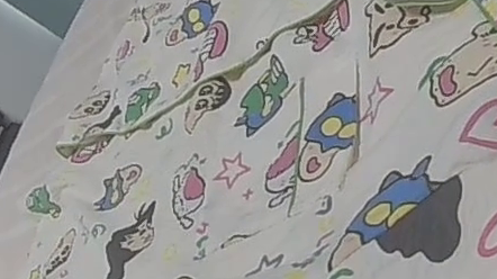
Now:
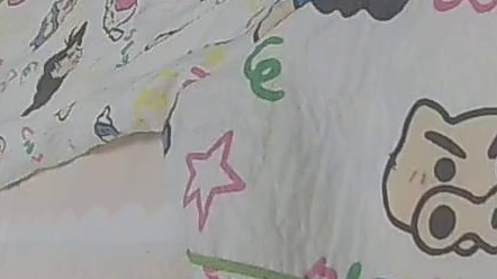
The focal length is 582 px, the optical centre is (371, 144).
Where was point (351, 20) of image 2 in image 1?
[410, 260]
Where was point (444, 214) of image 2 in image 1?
out of view
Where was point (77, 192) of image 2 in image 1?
out of view
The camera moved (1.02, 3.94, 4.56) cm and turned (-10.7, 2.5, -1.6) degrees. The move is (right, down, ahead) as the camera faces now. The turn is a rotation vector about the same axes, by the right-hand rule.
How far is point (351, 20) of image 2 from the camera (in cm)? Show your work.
Match in image 1: (410, 260)
Lens distortion: small
Without the rotation = (410, 260) rotated by (10.7, -2.5, 1.6) degrees = (382, 150)
Disparity in y = 150 - 20 = 130 px
Pixels from centre = 150 - 144 = 6 px
Depth = (focal length * move down - pixels from centre * move ahead) / disparity = (582 * 3.94 - 6 * 4.56) / 130 = (2293.08 - 27.36) / 130 = 2265.72 / 130 = 17.4 cm
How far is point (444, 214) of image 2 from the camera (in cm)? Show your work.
Match in image 1: out of view, so can't triangulate
Depth ~ 13.7 cm
